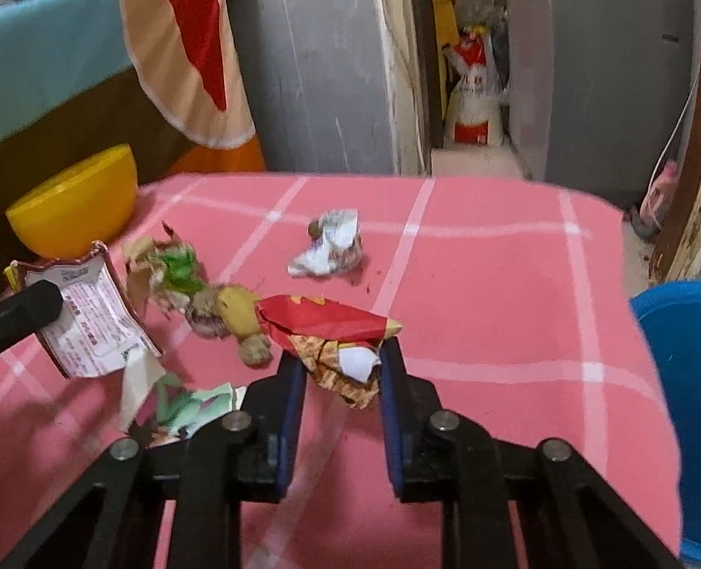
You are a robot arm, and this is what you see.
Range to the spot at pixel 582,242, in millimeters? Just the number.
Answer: 183
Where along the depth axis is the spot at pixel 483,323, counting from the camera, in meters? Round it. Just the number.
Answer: 0.17
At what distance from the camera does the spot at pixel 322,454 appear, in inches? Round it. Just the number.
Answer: 5
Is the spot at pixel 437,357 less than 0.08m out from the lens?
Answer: No
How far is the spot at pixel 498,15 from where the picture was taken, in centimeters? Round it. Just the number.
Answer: 104
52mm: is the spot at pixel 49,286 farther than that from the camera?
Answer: Yes
